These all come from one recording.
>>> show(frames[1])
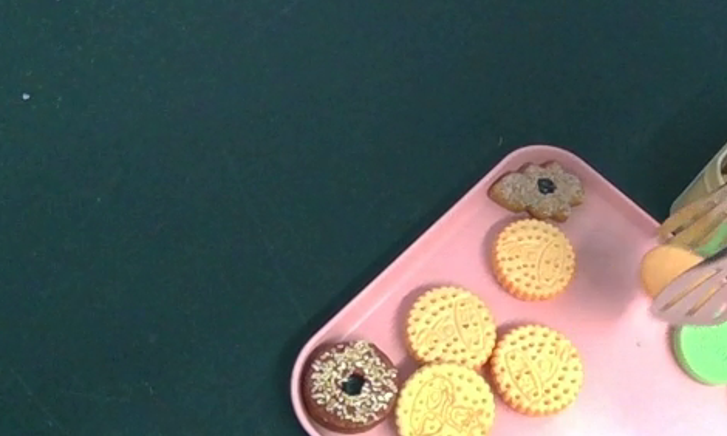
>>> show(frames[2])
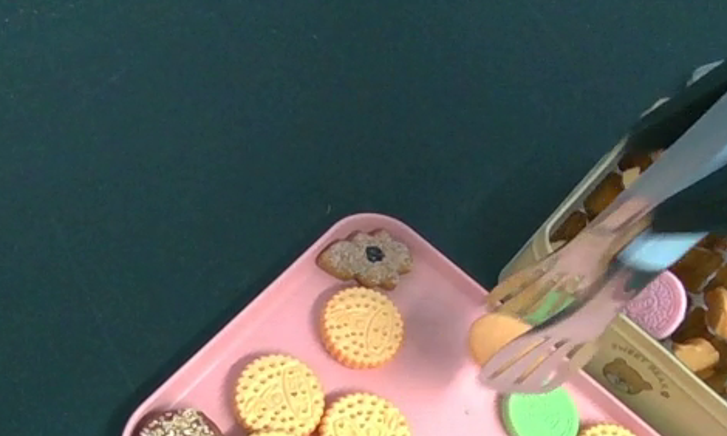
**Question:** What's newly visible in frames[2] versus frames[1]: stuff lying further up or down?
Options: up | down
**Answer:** up

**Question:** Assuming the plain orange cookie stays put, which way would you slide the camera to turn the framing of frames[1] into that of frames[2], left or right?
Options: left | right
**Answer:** right

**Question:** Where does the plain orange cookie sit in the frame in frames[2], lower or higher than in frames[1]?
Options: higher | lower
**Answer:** lower

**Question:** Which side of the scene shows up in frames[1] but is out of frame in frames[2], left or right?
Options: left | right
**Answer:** left

